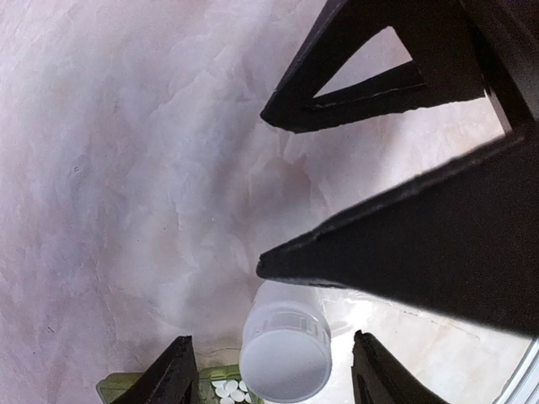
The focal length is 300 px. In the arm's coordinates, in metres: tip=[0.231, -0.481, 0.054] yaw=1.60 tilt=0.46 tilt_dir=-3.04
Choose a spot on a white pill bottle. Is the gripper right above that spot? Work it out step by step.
White pill bottle: at (285, 357)
Spot straight below the gripper: (274, 349)
Gap right in the image ≈ 0.003 m
Gap up in the image ≈ 0.005 m (measured in the arm's xy plane; from this camera angle, the point appears below the landing spot)
Image right, in the arm's axes = (cos(yaw), sin(yaw)) = (cos(1.60), sin(1.60)) = (-0.029, 1.000)
Image up, in the arm's axes = (-sin(yaw), cos(yaw)) = (-1.000, -0.029)
Move = gap right × image right + gap up × image up = 0.003 × (-0.029, 1.000) + 0.005 × (-1.000, -0.029) = (-0.005, 0.003) m
Goal = tip + move = (0.231, -0.481) + (-0.005, 0.003) = (0.226, -0.478) m
Distance to move = √((-0.005)² + 0.003²) = 0.006 m
Lined up (within 0.02 m)? 0.006 < 0.02, so yes
